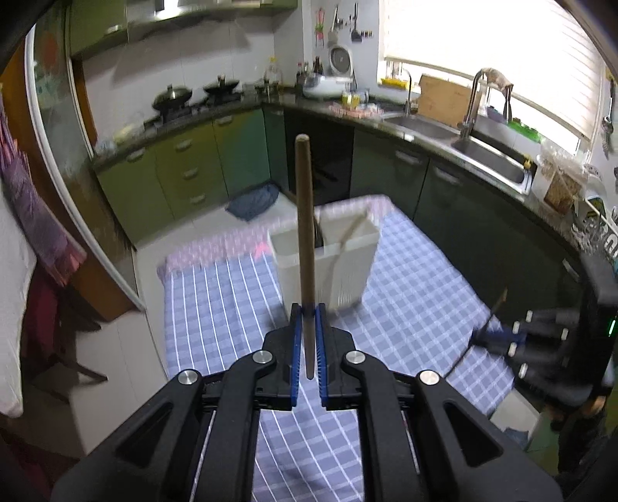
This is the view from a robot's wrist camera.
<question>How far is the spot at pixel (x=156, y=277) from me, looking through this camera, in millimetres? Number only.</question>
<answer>1377</answer>
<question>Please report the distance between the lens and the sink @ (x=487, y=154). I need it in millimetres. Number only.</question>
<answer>775</answer>
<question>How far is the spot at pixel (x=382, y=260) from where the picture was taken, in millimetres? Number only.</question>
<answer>478</answer>
